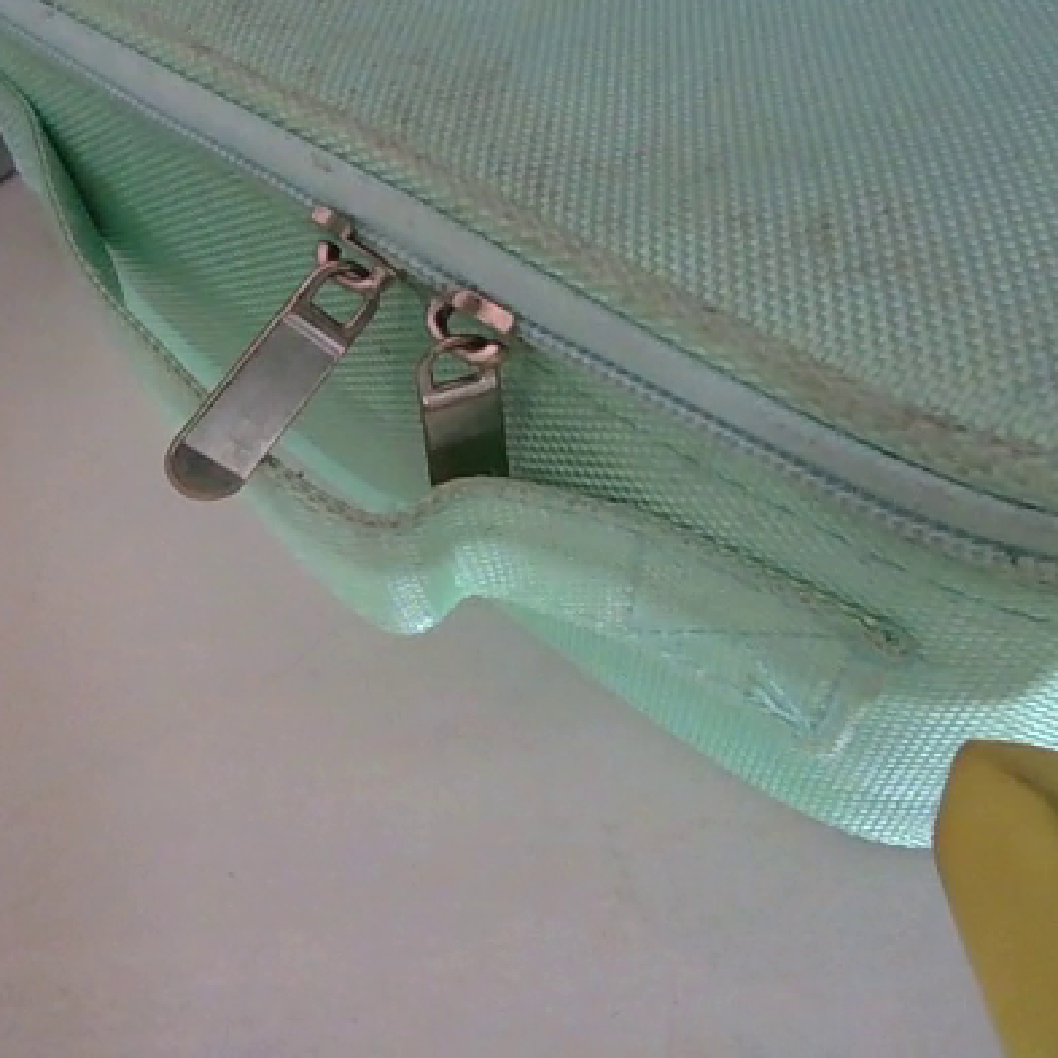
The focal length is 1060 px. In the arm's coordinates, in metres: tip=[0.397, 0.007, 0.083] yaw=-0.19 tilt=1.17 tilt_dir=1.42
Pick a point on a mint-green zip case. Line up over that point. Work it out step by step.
Mint-green zip case: at (682, 119)
Going straight down, the gripper lands at: (463, 973)
Gap right in the picture ≈ 0.030 m
Gap up in the picture ≈ 0.064 m
Picture right, in the arm's axes = (cos(yaw), sin(yaw)) = (cos(-0.19), sin(-0.19)) = (0.982, -0.189)
Picture up, in the arm's axes = (-sin(yaw), cos(yaw)) = (0.189, 0.982)
Move = gap right · picture right + gap up · picture up = 0.030 · (0.982, -0.189) + 0.064 · (0.189, 0.982) = (0.042, 0.057) m
New position = tip + move = (0.397, 0.007) + (0.042, 0.057) = (0.439, 0.064) m
Length of the move = √(0.042² + 0.057²) = 0.071 m
Already lined up (within 0.02 m)? 0.071 ≥ 0.02, so no
